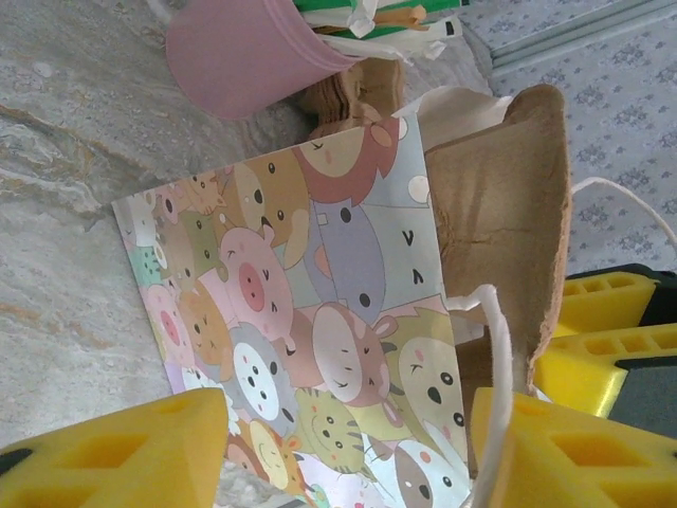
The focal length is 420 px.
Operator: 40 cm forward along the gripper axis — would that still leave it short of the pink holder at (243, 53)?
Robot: Nope
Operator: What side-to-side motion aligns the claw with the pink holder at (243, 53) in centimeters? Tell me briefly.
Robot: Just about 7.8 cm to the left.
